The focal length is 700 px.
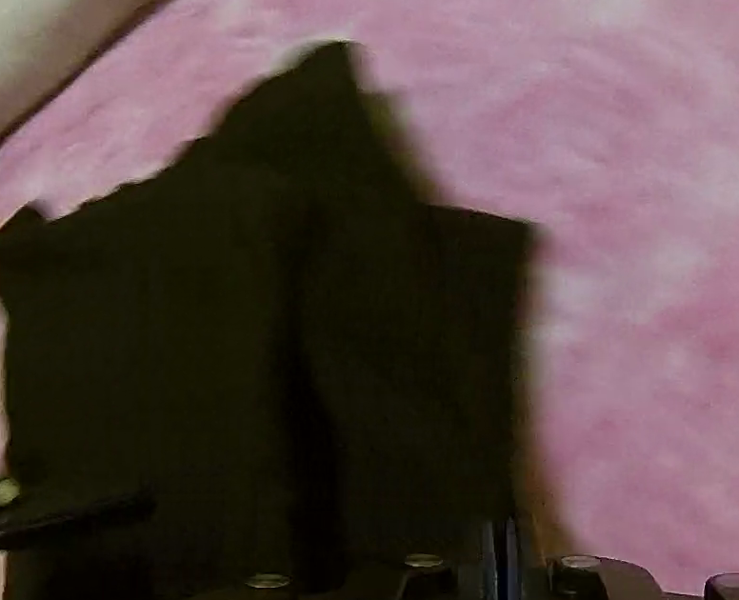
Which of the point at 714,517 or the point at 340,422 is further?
the point at 340,422

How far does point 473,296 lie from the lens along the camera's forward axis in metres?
0.235

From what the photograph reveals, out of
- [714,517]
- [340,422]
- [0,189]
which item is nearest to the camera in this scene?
[714,517]

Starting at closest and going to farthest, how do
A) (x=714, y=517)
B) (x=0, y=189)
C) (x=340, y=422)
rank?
1. (x=714, y=517)
2. (x=340, y=422)
3. (x=0, y=189)

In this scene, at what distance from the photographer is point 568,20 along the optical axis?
26.9 cm

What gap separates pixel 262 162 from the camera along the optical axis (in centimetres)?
31.1

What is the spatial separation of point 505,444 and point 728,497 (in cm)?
7.0

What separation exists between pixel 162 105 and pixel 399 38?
0.658ft

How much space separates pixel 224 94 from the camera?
0.406 m

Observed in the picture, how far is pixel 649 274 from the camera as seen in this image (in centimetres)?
20.5

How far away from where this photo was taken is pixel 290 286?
269 millimetres

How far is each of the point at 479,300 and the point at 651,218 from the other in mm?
63

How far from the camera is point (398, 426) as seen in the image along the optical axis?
0.228m

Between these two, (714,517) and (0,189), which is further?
(0,189)

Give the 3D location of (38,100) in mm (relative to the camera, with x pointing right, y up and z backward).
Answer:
(-338, 203, -639)

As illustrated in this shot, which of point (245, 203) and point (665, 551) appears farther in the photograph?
point (245, 203)

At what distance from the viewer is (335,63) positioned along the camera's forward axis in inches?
12.32

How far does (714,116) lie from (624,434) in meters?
0.112

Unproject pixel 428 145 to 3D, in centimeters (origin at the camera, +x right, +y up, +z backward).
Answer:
(2.3, 6.3, -28.5)

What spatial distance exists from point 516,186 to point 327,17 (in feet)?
0.622

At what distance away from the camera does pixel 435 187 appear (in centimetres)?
27.3

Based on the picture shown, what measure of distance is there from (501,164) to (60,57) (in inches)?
20.02

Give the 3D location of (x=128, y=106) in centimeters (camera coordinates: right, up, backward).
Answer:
(-18.3, 14.5, -49.4)
